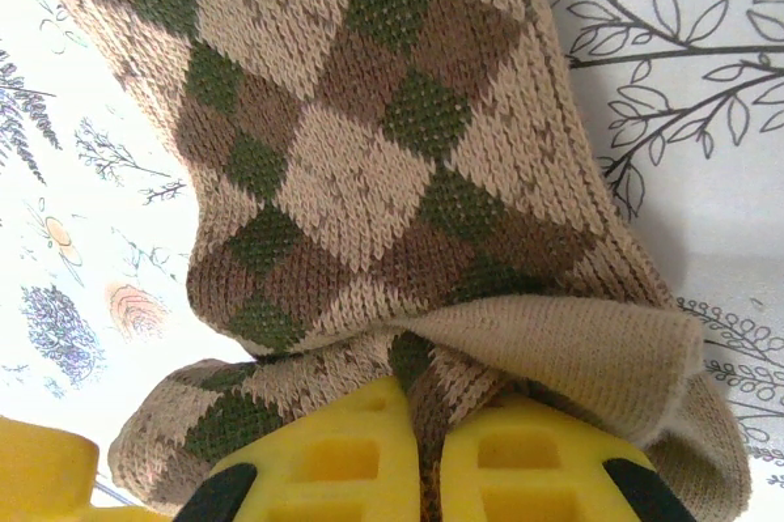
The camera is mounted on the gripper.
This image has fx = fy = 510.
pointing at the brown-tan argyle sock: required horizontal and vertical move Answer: left: 0.5in, then up: 2.3in
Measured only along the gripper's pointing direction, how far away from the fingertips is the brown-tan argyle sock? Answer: about 0.3in
